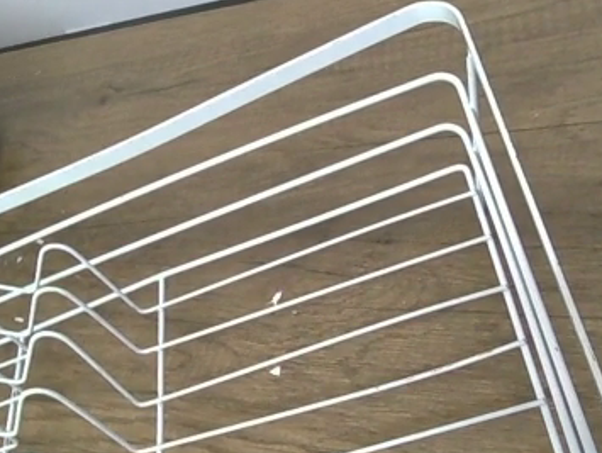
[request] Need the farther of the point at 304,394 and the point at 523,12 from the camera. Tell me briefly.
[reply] The point at 523,12 is the more distant one.
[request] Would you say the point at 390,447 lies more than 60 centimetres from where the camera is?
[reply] nope
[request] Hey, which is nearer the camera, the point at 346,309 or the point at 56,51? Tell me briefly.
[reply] The point at 346,309.
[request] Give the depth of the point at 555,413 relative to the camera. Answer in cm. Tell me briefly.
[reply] The camera is 28.6 centimetres from the point at 555,413.
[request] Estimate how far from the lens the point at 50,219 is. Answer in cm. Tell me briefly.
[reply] Around 53.6 centimetres.
